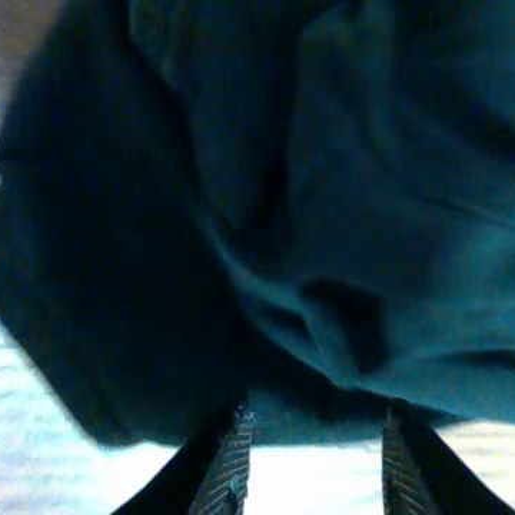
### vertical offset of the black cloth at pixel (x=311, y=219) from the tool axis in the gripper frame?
1.4 inches up

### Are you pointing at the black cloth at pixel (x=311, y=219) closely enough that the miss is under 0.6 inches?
no

